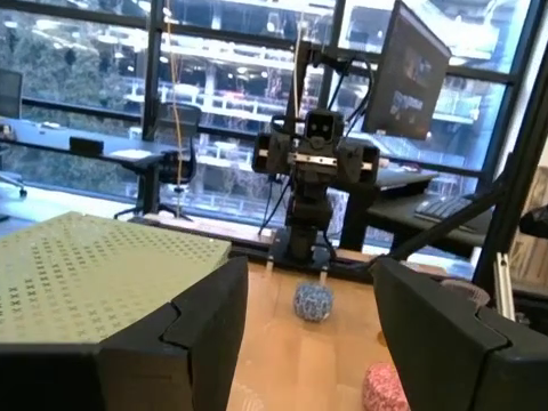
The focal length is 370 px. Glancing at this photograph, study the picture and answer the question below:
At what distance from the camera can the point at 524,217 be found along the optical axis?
92.4 cm

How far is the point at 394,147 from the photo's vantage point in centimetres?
334.3

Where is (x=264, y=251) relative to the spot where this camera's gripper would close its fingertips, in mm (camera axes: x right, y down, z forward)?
(-31, 77, 669)

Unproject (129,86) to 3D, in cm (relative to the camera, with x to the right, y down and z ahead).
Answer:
(-132.5, -109.4, 339.4)

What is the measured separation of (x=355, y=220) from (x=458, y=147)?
2645 mm

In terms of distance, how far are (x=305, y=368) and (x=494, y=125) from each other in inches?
137.12

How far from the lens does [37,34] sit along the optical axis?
3353 millimetres

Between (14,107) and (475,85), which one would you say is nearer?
(475,85)

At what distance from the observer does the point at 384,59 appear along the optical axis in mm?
1045

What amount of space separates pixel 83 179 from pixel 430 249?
3.42m

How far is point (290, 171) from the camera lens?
0.56m

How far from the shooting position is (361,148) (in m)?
0.55

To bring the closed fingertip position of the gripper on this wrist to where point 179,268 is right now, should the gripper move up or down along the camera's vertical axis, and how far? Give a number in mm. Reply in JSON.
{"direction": "down", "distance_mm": 44}

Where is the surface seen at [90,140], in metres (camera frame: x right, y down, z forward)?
(-0.996, -0.350, 2.008)

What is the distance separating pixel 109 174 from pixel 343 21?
2534mm

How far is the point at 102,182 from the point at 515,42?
3.87 metres

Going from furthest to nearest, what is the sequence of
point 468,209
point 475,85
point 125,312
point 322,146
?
point 475,85, point 468,209, point 322,146, point 125,312

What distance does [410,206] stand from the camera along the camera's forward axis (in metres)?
1.19

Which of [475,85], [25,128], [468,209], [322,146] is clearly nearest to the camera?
[322,146]

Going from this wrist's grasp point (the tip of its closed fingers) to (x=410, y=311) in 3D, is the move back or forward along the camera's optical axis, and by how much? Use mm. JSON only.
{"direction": "back", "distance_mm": 27}

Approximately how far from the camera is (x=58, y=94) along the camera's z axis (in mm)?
3454

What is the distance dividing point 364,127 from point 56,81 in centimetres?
339.6

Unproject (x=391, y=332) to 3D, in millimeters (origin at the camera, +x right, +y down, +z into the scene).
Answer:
(30, 32, 93)

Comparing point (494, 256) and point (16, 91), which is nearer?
point (494, 256)

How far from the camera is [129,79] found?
11.101 ft

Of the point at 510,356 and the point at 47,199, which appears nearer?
the point at 510,356

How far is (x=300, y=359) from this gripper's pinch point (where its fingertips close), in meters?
0.41
